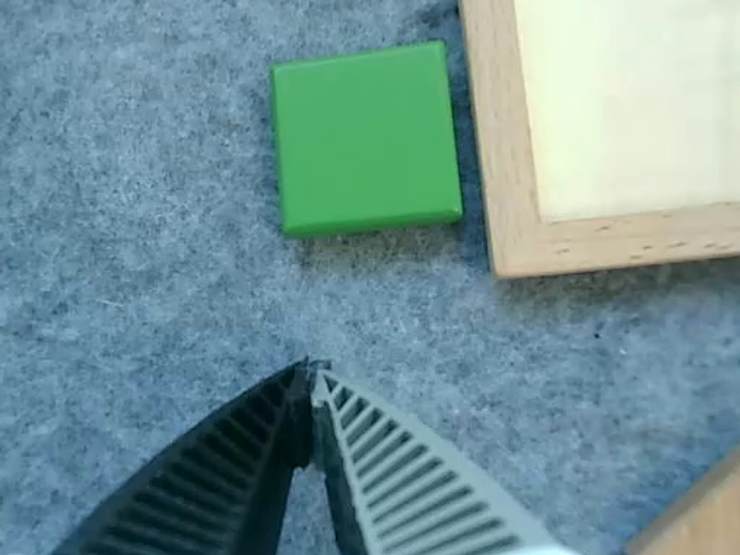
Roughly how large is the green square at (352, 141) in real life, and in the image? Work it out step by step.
True size: about 3.3 cm
Endpoints: (277, 150), (453, 130)
Size in the image = sqrt((453 - 277)^2 + (150 - 130)^2) = 177 px
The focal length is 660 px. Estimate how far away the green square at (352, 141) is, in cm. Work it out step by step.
Depth = focal length * true size / size in the image = 660 * 3.3 / 177 = 12.3 cm
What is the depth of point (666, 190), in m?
0.123
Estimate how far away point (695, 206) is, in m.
0.123
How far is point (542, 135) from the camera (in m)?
0.127
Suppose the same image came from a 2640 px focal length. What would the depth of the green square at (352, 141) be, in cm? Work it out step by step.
Depth = focal length * true size / size in the image = 2640 * 3.3 / 177 = 49.2 cm
